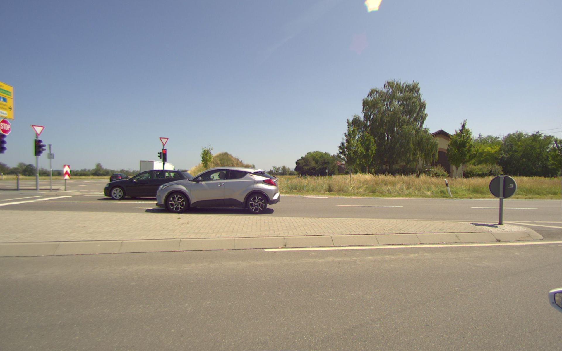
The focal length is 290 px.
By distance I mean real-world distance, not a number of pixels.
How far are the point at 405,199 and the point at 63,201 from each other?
49.1ft

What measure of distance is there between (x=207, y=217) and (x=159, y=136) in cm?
2134

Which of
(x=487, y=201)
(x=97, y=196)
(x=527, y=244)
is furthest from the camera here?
(x=487, y=201)

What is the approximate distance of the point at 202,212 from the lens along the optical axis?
331 inches

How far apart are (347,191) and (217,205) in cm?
1097

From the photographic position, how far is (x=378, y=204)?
12303 millimetres

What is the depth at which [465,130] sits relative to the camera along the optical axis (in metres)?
25.0

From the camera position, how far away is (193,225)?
20.9 ft

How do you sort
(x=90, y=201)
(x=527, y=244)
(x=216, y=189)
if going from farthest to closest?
(x=90, y=201), (x=216, y=189), (x=527, y=244)

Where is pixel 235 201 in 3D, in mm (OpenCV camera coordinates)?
(-1596, 753, 9632)

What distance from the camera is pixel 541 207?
11976 millimetres

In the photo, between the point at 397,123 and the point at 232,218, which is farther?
the point at 397,123

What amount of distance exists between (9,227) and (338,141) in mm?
22203

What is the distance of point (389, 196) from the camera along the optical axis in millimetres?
15960

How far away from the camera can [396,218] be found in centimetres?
786

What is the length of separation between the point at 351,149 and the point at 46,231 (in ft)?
73.4

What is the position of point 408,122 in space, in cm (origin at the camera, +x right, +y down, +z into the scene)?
(1978, -845, 4560)

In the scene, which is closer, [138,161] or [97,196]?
[97,196]

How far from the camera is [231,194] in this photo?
31.4 ft

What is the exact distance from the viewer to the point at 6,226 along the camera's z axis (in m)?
5.83

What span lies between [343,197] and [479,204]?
5999mm

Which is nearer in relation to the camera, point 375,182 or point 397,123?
point 375,182

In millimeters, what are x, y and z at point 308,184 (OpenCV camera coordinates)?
(1995, 480, 22274)
